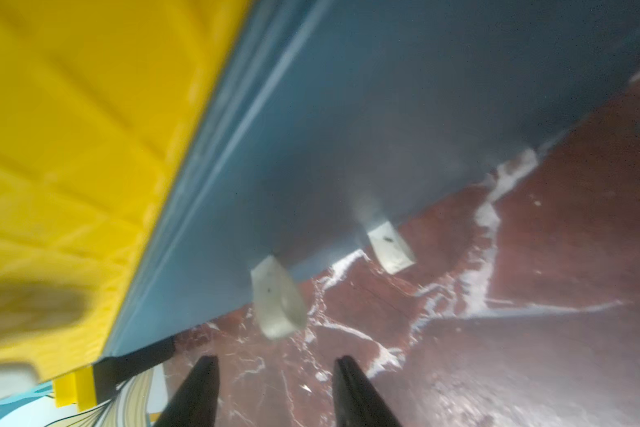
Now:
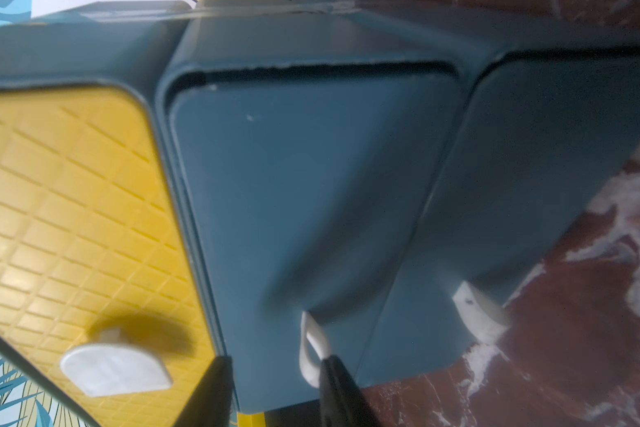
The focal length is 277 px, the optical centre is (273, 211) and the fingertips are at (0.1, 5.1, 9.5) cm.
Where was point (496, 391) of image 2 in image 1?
[350, 283]
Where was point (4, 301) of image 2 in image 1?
out of view
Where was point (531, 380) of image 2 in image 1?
[383, 273]
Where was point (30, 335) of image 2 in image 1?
out of view
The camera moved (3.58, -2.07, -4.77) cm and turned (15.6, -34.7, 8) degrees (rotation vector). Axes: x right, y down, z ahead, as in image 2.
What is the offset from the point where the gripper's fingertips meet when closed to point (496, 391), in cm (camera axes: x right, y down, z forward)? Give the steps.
In image 1: (350, 283)
Lens distortion: small
With the camera's turn undone = (350, 283) rotated by (-15.6, 34.7, -8) degrees = (677, 409)
Disparity in x = 677 - 496 = 181 px
Pixels from centre = 677 - 273 = 404 px
Depth = (focal length * move right - pixels from centre * move ahead) / disparity = (277 * 3.58 - 404 * (-4.77)) / 181 = (991.66 - (-1927.08)) / 181 = 2918.74 / 181 = 16.1 cm
Right of the camera ~ 13.0 cm
Down from the camera ~ 9.8 cm
From the fingertips = (right, down, depth) - fingertips = (13.0, 9.8, 16.1) - (0.1, 5.1, 9.5) = (12.9, 4.7, 6.6) cm
Between the fingers? no
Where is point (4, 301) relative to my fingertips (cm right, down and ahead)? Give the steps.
In image 1: out of view, so can't triangulate
Estimated depth ~ 8.5 cm
Right of the camera ~ -8.3 cm
Down from the camera ~ 2.6 cm
From the fingertips = (right, down, depth) - fingertips = (-8.3, 2.6, 8.5) - (0.1, 5.1, 9.5) = (-8.4, -2.5, -1.0) cm
Between the fingers? no
